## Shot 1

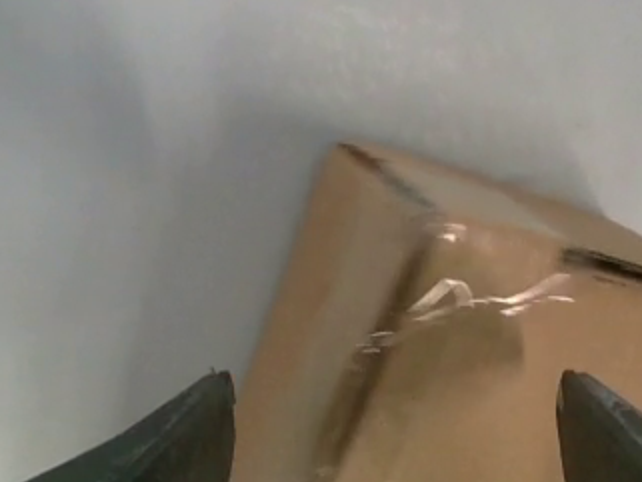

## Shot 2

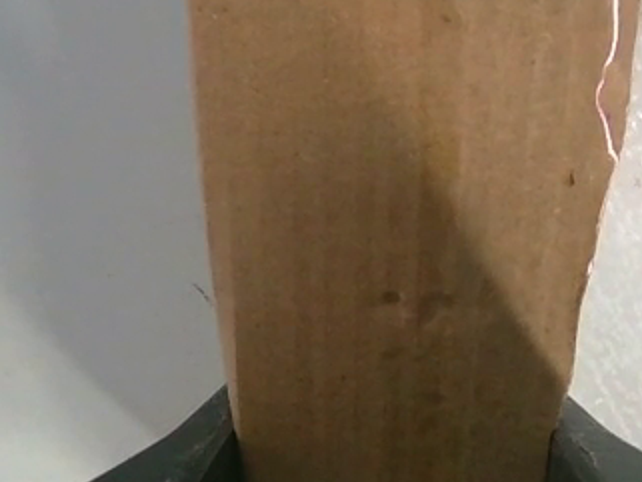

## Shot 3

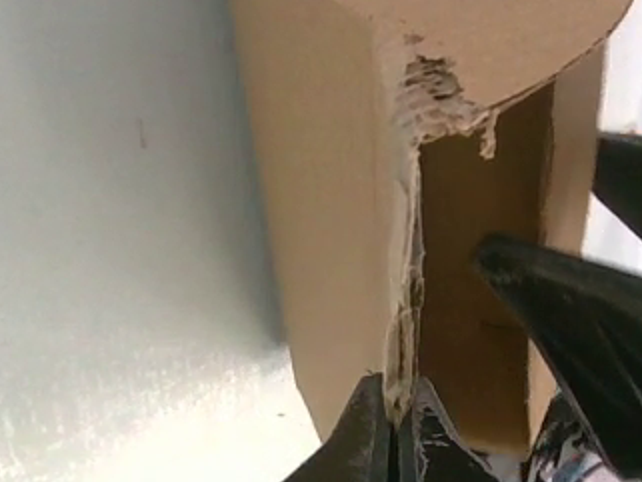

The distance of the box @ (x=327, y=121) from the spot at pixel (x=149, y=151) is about 2.8 inches.
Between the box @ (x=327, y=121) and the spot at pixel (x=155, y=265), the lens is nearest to the box @ (x=327, y=121).
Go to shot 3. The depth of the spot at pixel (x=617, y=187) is 9.9 inches.
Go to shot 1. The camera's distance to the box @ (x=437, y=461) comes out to 6.0 inches.
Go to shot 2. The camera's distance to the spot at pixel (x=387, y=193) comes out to 3.6 inches.
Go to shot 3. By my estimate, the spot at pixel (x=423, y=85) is 5.0 inches from the camera.
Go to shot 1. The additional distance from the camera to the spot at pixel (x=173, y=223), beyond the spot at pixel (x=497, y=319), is 1.2 inches.
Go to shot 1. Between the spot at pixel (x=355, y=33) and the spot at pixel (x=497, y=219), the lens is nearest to the spot at pixel (x=497, y=219).
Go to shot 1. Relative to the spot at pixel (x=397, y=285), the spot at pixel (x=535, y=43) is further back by 2.0 inches.
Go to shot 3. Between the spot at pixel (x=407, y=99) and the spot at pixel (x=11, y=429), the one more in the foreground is the spot at pixel (x=407, y=99).
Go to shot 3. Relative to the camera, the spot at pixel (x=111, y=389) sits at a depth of 10.0 inches.
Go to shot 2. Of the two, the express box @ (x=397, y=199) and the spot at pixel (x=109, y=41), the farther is the spot at pixel (x=109, y=41).
